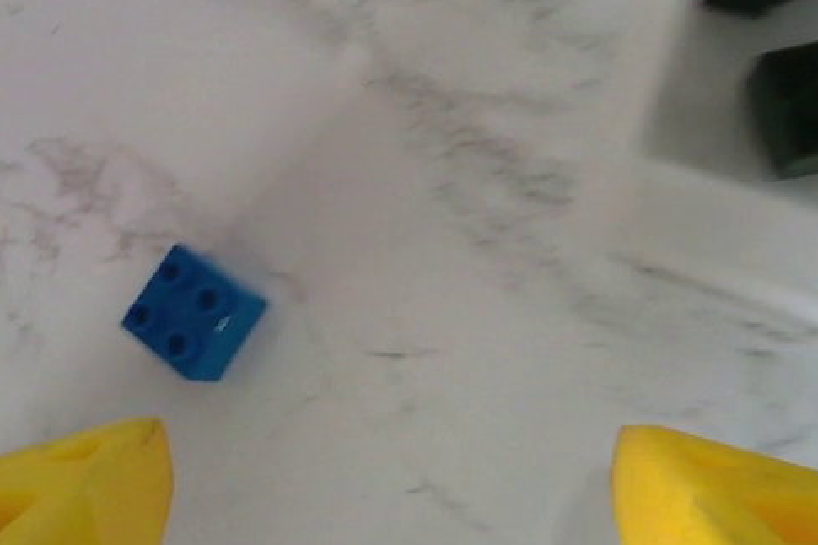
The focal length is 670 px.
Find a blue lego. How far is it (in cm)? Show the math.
Position in the image: (194, 314)
Opposite edges: (147, 285), (239, 347)
Size in the image = √((239 − 147)² + (347 − 285)²) = 111 px
Real size ≈ 3.5 cm
Distance from the camera = focal length × real size / size in the image = 670 × 3.5 / 111 = 21.1 cm
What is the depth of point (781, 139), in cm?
17.5
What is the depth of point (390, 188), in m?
0.221
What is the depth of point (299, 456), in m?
0.203
